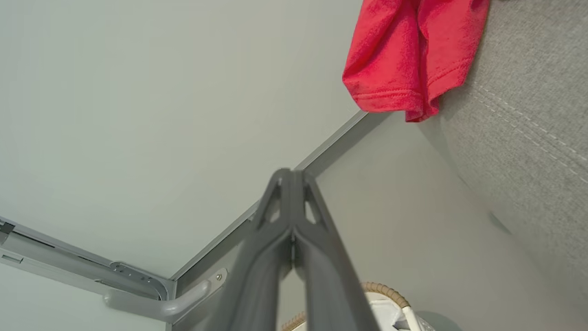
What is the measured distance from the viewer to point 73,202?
2.381ft

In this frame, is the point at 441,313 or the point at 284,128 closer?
the point at 441,313

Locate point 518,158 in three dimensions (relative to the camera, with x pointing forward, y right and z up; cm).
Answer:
(21.3, 14.0, 0.4)

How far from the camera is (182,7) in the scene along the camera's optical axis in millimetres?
545

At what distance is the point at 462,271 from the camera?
0.501 metres

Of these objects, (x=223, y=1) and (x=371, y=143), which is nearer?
(x=223, y=1)

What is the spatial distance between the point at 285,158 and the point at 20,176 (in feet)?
1.819

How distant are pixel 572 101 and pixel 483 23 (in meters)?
0.089

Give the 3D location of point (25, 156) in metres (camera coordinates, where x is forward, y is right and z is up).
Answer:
(0.637, -0.533, 0.018)

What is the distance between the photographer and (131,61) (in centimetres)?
57.8

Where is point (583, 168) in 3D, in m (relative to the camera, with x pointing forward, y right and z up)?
(0.174, 0.148, -0.002)

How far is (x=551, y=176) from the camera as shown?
191 millimetres

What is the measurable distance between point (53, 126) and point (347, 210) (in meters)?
0.605

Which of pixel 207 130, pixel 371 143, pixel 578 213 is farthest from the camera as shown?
pixel 371 143

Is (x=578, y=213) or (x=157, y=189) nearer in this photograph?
(x=578, y=213)

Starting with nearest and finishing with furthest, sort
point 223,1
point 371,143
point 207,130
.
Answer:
point 223,1 < point 207,130 < point 371,143

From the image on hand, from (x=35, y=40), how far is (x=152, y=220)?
0.448m

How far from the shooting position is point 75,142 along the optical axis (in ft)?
2.111

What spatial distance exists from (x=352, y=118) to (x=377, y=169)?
0.124 m

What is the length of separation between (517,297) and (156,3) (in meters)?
0.679

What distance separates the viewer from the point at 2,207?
693mm

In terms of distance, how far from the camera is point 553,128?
188 millimetres

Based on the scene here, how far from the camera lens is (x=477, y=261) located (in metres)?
0.494
